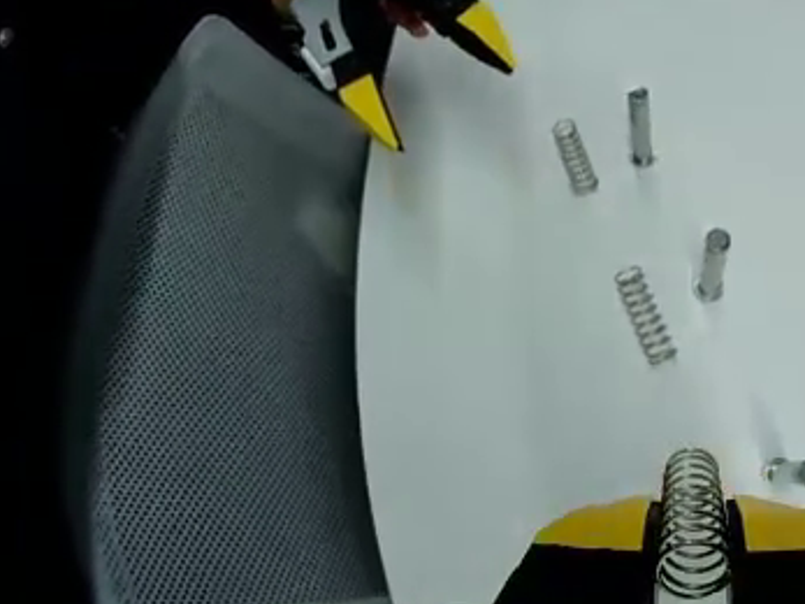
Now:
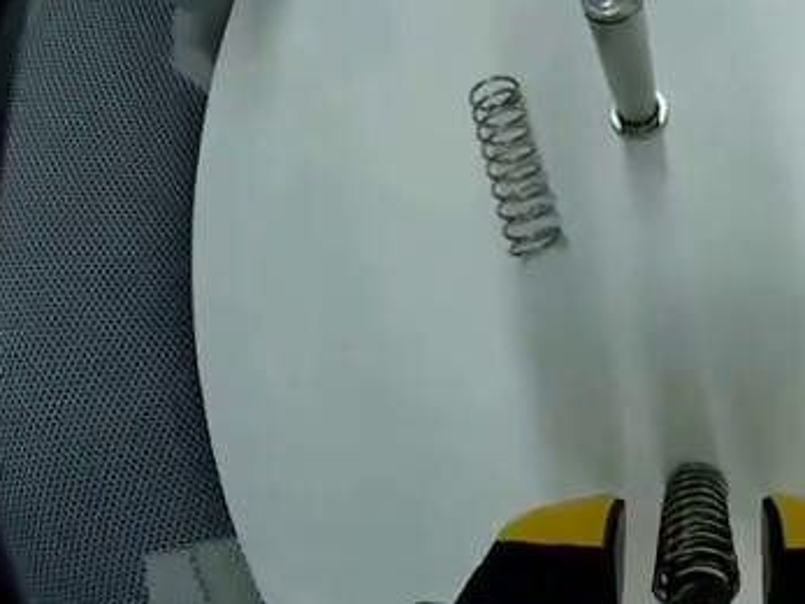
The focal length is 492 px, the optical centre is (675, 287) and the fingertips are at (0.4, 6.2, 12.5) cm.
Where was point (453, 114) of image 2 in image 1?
[592, 284]
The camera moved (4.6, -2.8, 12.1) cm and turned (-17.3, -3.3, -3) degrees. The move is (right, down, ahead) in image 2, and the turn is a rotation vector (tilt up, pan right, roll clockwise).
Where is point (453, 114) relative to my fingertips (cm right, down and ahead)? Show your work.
Same point in image 1: (592, 284)
Lens distortion: too large to triangulate
Depth by eye ≈ 13.9 cm
Right of the camera ≈ -7.1 cm
Down from the camera ≈ -5.5 cm
From the fingertips = (right, down, depth) - fingertips = (-7.1, -5.5, 13.9) - (0.4, 6.2, 12.5) = (-7.5, -11.7, 1.4) cm
If I closed now, would that point be between the fingertips? no
